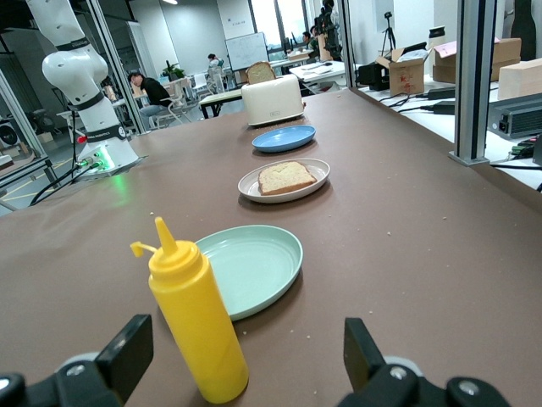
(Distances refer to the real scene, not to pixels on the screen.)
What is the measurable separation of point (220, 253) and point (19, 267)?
42.5 cm

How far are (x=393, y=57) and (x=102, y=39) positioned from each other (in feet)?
4.59

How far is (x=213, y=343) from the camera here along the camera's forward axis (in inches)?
10.23

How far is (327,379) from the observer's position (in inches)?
11.45

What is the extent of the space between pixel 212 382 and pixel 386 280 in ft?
0.74

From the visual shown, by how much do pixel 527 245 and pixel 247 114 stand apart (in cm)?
108.7

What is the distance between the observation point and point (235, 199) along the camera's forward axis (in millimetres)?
704

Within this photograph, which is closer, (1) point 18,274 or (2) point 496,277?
(2) point 496,277

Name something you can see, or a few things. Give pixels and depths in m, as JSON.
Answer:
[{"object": "yellow bottle", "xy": [197, 326], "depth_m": 0.248}]

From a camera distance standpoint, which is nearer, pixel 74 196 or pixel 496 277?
pixel 496 277

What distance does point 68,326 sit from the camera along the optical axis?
0.43 m

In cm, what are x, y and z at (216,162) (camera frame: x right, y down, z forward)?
(-17.2, -12.9, 99.3)

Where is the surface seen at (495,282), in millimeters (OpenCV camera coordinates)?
(240, 84, 350)

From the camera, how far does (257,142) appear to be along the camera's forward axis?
1.01m

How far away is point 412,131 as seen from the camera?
87.6 cm

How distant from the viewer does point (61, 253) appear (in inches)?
25.10

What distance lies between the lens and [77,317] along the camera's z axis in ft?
1.47

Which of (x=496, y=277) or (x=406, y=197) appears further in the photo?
(x=406, y=197)
